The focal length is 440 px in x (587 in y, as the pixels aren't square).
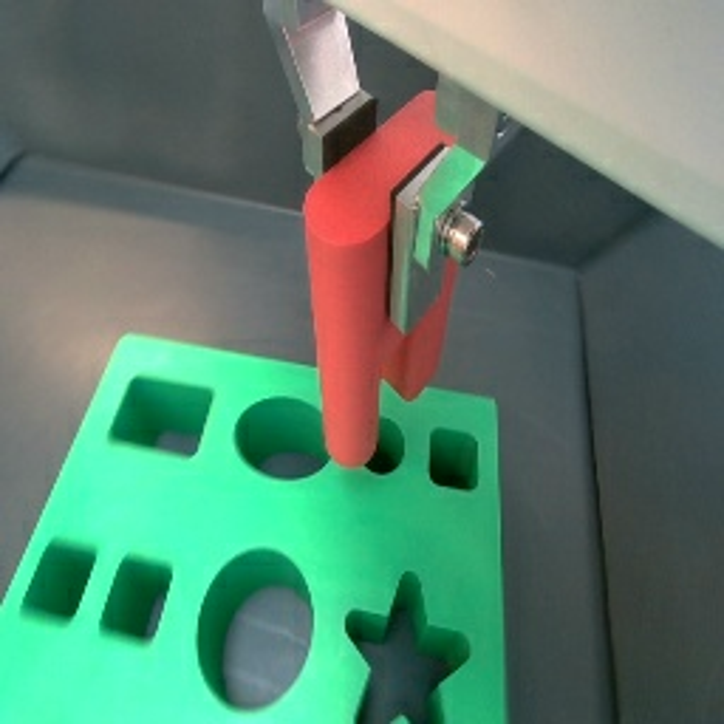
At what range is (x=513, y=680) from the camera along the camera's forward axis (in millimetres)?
235

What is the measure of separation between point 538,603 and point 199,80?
0.373m

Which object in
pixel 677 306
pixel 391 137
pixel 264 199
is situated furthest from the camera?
pixel 264 199

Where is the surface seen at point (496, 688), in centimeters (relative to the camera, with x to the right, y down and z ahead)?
(6.1, 10.6, 18.9)

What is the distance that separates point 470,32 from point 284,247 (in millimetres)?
320

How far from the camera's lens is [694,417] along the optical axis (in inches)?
9.79

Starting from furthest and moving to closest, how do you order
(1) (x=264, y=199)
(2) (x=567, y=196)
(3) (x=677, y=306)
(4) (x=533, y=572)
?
1. (1) (x=264, y=199)
2. (2) (x=567, y=196)
3. (3) (x=677, y=306)
4. (4) (x=533, y=572)

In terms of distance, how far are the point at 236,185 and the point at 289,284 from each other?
0.100 metres

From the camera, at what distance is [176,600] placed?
0.203 m

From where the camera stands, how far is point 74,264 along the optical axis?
1.209 feet

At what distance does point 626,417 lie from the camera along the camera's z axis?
28.1cm

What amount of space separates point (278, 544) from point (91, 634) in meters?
0.087

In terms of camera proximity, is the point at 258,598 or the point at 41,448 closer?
the point at 258,598

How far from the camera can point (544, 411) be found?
31.0 cm

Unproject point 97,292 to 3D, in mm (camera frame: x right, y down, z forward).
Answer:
(-208, -42, 355)

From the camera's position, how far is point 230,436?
0.794 feet

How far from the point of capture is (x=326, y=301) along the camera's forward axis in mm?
127

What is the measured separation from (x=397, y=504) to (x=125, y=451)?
0.483 feet

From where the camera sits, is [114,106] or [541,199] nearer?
[541,199]

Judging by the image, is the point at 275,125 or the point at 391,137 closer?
the point at 391,137

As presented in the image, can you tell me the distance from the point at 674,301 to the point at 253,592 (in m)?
0.297

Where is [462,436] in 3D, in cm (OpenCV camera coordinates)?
(6.1, 3.2, 24.9)

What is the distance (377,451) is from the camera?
273mm
